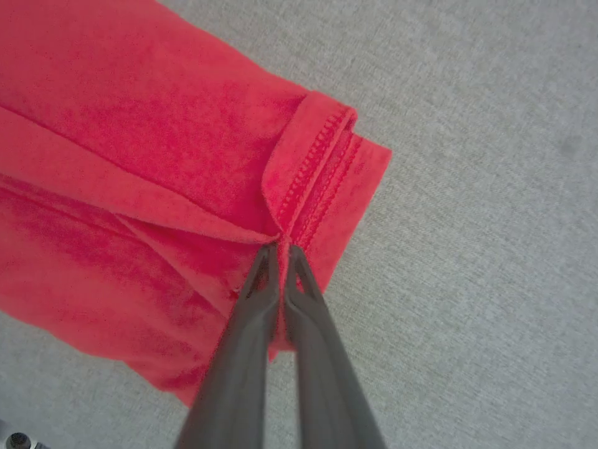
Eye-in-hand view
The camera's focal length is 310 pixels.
Okay, how far behind the point at <131, 332> does the point at <462, 171> sit in cm? Answer in JSON.
Answer: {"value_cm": 2.2}
What's the depth to the point at <223, 25> in cm? Answer in JSON.
Answer: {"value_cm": 12.2}
What depth would a depth sensor at the camera report for the point at <170, 148> in cm? Answer in JSON.
Answer: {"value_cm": 11.6}
Tell me how far into the scene the point at <64, 329> sits, measured from the camera. I need it in cm. Answer in JSON.
Answer: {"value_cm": 11.3}
Work out how far the point at <401, 138> is from the camera's viewpoint. I need it in cm. Answer in JSON.
Answer: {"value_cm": 13.4}
What is the Euclidean distance between the point at <131, 332> and the point at <170, 148> in cm? Answer in JSON.
Answer: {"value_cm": 7.5}
Could you estimate how far the point at <94, 280> is from the camera in cm? Answer in JSON.
Answer: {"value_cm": 11.2}
